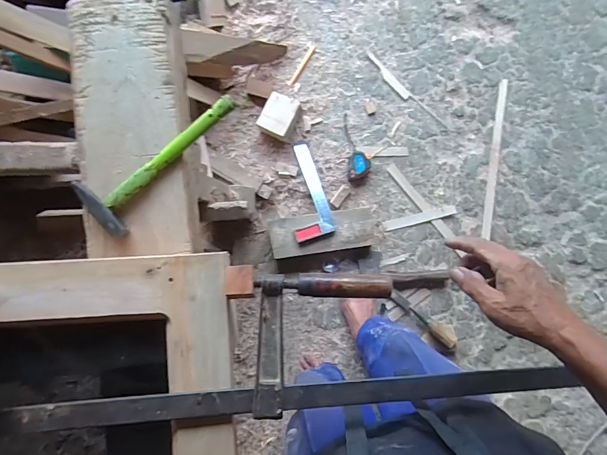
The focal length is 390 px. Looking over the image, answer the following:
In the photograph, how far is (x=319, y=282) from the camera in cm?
45.9

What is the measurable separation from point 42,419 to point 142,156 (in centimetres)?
33.0

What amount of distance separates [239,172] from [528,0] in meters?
1.054

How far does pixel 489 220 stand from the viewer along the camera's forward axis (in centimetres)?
120.3

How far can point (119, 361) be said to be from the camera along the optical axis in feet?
1.666

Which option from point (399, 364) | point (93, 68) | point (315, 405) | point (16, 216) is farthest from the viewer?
point (16, 216)

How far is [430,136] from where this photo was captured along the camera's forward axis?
1229 millimetres

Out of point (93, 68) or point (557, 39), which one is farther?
point (557, 39)

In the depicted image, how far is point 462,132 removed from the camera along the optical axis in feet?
4.038

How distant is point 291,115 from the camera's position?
1175 mm

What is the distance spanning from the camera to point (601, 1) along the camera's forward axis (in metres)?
1.199

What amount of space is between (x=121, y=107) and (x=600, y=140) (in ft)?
4.440

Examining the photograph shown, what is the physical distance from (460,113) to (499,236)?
408mm

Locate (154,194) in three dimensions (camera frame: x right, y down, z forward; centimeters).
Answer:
(-20.2, -4.5, 54.8)

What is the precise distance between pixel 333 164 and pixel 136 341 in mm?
869

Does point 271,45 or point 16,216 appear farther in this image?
point 271,45

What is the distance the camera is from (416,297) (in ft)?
3.973

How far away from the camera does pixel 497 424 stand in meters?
0.454

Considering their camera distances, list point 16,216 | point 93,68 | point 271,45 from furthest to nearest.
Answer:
point 271,45 > point 16,216 > point 93,68

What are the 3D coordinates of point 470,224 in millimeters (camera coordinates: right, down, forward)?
(523, -10, 1203)

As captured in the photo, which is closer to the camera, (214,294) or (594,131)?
(214,294)

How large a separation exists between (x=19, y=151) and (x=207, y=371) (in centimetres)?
49.2

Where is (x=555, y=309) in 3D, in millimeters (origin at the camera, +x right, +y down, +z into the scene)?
(244, 79, 367)
